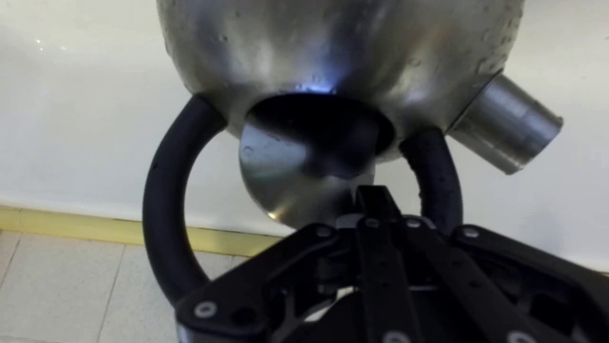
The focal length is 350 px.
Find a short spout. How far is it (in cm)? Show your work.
Pixel: (506, 124)
Opposite edges: (472, 101), (540, 152)
Size in pixels = √((540 − 472)² + (152 − 101)²) = 85 px
True size ≈ 3.7 cm
Distance from the camera = focal length × true size / size in pixels = 350 × 3.7 / 85 = 15.2 cm
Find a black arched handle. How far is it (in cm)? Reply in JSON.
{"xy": [164, 214], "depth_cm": 13.6}
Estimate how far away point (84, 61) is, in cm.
33.8
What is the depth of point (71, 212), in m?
0.33
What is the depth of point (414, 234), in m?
0.12
